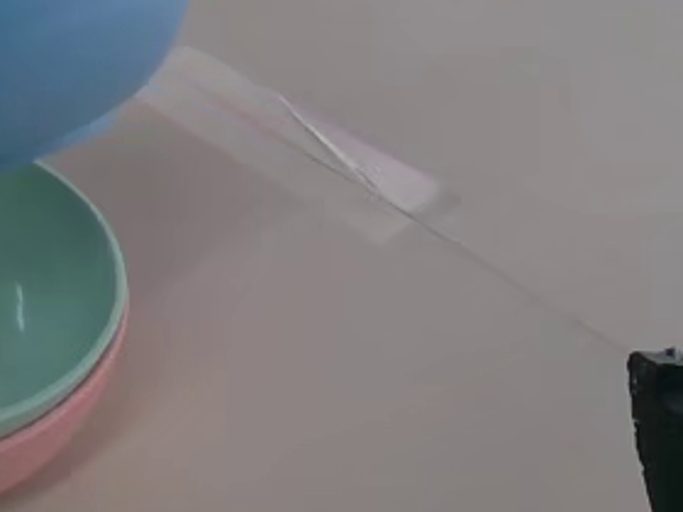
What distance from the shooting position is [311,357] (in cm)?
36.3

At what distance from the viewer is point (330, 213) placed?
428 millimetres

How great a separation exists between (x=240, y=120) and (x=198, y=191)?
6.0 cm

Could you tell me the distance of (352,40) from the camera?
54.3cm

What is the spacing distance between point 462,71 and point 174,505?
32.2 cm

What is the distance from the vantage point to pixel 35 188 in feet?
1.027

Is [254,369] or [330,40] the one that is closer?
[254,369]

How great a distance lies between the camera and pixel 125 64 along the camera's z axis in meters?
0.246

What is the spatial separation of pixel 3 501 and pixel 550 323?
0.754 ft

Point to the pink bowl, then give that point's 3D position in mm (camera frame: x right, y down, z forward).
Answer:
(32, 444), at (-89, 54, 264)

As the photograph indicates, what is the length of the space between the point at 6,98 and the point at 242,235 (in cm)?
18.7

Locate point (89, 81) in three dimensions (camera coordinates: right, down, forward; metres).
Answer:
(-0.065, -0.045, 0.239)

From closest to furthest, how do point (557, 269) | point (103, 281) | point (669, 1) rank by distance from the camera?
point (103, 281) → point (557, 269) → point (669, 1)

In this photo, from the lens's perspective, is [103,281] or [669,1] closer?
[103,281]

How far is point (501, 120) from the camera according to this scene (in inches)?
20.17

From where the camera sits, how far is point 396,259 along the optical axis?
0.416m

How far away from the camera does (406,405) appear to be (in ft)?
1.172

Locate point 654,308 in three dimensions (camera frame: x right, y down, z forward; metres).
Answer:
(0.132, 0.023, 0.427)
